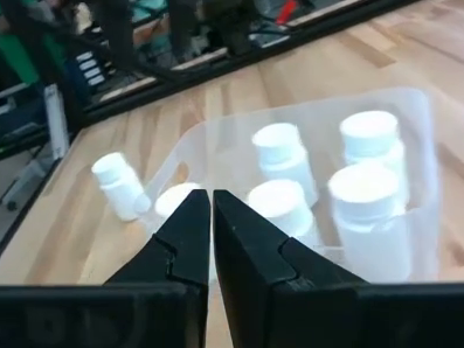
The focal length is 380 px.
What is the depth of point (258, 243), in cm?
7.3
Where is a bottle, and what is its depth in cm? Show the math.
Position in the image: (364, 186)
Opposite edges: (337, 231), (403, 218)
Apparent span = √((403 − 337)² + (231 − 218)²) = 67 px
True span ≈ 3.7 cm
Distance from the camera = focal length × true span / apparent span = 380 × 3.7 / 67 = 21.0 cm
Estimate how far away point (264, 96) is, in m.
0.576
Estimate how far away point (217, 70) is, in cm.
72.3
